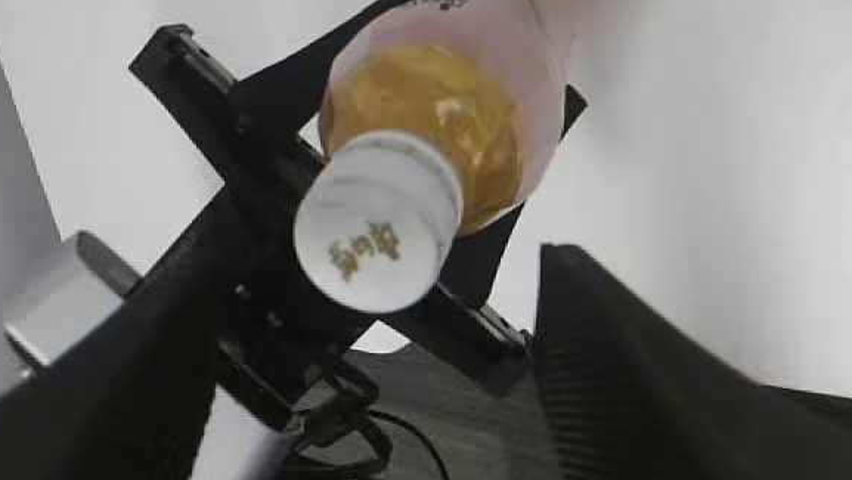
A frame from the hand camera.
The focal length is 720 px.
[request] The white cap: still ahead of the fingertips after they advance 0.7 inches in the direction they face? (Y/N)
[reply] Y.
